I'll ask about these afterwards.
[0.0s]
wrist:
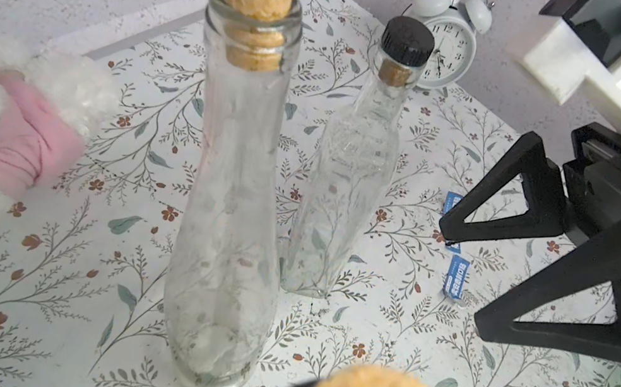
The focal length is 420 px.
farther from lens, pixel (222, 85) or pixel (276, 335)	pixel (276, 335)
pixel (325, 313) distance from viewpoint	41.1 cm
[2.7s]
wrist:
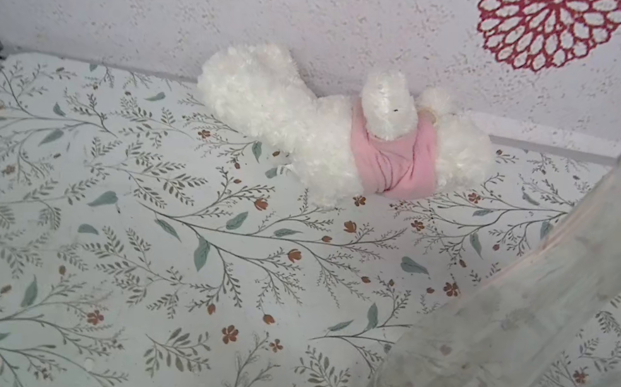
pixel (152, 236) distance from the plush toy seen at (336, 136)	21.6 cm
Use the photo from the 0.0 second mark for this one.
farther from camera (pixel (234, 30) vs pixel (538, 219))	pixel (538, 219)
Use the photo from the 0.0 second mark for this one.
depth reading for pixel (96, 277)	38.9 cm
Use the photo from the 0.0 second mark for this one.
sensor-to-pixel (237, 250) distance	19.8 cm
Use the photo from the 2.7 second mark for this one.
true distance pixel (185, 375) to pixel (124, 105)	34.7 cm
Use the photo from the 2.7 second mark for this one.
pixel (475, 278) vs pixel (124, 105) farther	pixel (124, 105)
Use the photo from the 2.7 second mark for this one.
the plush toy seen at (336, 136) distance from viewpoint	43.2 cm
